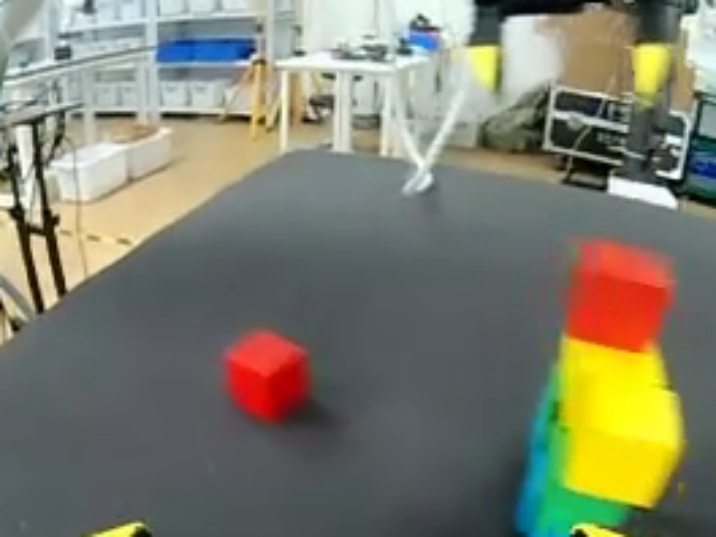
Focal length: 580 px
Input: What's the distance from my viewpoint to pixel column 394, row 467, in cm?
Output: 25.7 cm.
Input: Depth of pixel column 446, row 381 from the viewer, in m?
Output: 0.320 m.
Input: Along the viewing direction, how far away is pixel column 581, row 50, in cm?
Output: 359.8 cm.
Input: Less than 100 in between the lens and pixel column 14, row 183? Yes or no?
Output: Yes.
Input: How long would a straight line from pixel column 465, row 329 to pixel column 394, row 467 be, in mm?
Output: 137 mm.
